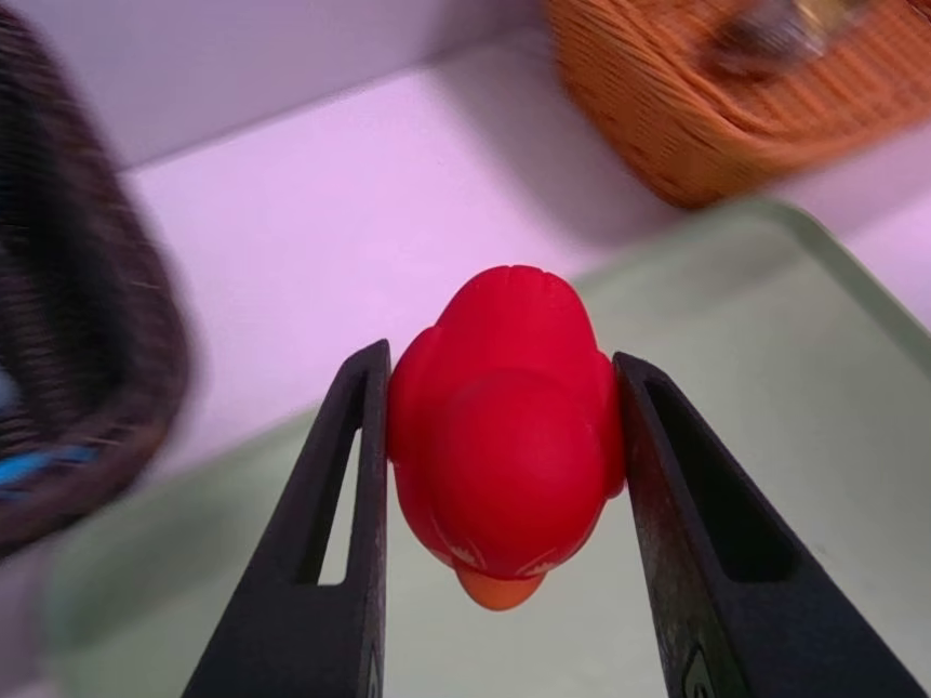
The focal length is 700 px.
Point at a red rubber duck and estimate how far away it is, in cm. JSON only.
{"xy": [504, 425], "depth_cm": 8.1}
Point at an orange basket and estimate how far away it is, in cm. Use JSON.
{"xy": [710, 131], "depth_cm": 27.7}
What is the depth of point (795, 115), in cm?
38.2
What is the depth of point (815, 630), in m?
0.06
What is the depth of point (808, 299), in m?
0.34
